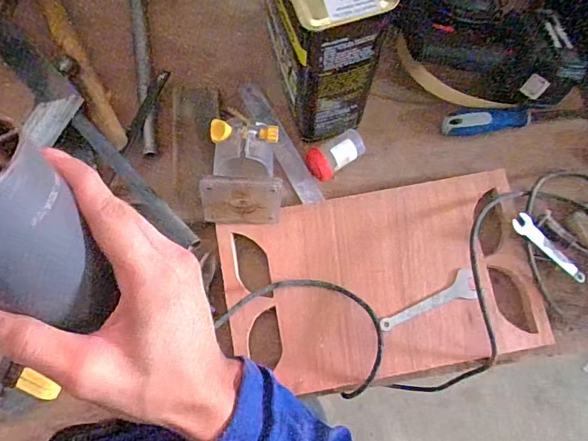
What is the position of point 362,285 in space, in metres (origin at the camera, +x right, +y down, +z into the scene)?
(0.083, 0.079, 0.543)

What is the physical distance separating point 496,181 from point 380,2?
0.30 metres

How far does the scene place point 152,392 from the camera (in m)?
0.24

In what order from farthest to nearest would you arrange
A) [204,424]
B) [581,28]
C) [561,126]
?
[561,126], [581,28], [204,424]

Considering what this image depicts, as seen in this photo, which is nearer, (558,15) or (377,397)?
(558,15)

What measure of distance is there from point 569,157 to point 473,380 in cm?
92.3

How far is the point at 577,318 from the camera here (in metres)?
0.56

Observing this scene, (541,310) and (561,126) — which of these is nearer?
(541,310)

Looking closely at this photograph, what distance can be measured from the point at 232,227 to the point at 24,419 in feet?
1.08

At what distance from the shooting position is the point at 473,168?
22.92 inches

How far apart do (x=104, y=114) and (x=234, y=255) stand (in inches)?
9.34

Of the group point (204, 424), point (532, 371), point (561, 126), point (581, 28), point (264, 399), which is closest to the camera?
point (204, 424)

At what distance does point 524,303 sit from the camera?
536 millimetres

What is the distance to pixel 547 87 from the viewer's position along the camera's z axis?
0.54 m

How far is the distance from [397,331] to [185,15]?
1.693 ft

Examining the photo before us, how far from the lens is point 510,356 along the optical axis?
534 millimetres

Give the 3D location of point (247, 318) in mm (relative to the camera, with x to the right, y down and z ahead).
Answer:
(-55, 116, 538)

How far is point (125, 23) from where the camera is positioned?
0.65 metres

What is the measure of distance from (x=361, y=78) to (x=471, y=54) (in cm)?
18.5

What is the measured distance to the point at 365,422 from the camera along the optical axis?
132.1cm

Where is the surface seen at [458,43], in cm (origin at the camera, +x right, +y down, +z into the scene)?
(20.6, -22.0, 55.5)

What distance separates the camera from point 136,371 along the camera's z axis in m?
0.23

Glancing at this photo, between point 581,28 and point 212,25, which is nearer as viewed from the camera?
point 581,28
